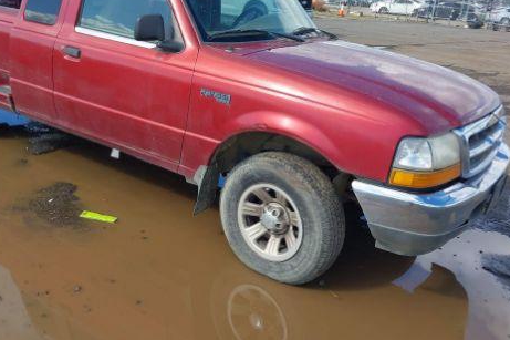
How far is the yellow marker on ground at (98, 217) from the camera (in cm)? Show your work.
Edge pixels: (79, 213), (117, 220)
Actual size ≈ 29.6 cm
Size in pixels = sqrt((117 - 79)^2 + (220 - 213)^2) = 39 px
Focal length ≈ 560 px
Depth = focal length * actual size / size in pixels = 560 * 29.6 / 39 = 425.0 cm
